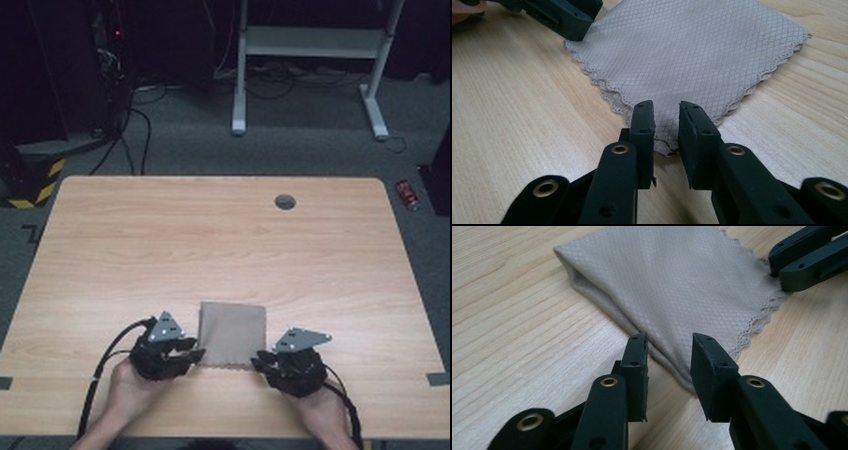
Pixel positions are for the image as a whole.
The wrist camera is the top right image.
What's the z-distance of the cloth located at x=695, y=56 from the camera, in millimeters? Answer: About 140 mm from the camera.
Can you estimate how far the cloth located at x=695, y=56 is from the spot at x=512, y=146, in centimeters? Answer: It comes to 13.1 cm.
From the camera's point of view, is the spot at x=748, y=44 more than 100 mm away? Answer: yes
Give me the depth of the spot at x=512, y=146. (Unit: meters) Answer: It's 0.123 m away.
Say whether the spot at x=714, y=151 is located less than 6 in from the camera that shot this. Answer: yes
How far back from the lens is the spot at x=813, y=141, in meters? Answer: 0.104 m, roughly.
